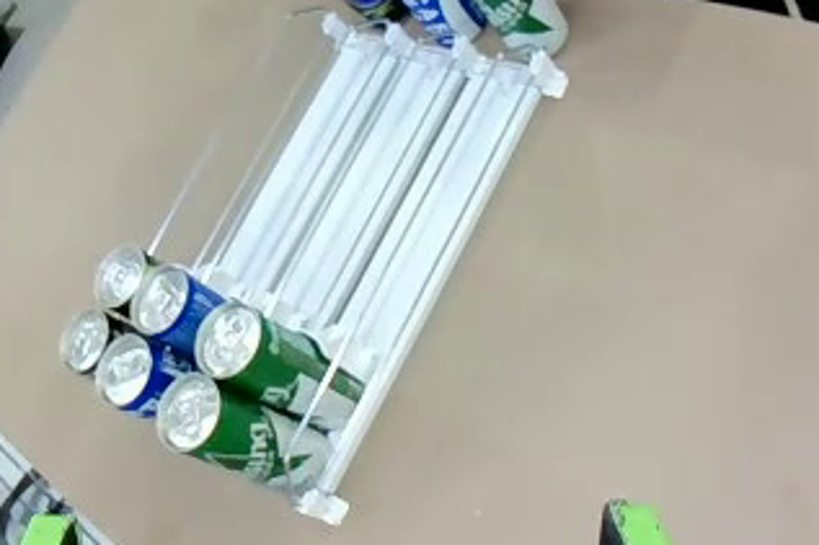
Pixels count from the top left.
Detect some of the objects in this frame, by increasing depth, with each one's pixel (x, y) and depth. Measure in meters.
- green soda can: [200, 419], 0.573 m
- green soda can: [272, 365], 0.589 m
- blue soda can: [133, 373], 0.620 m
- blue soda can: [169, 306], 0.628 m
- white can rack: [339, 205], 0.769 m

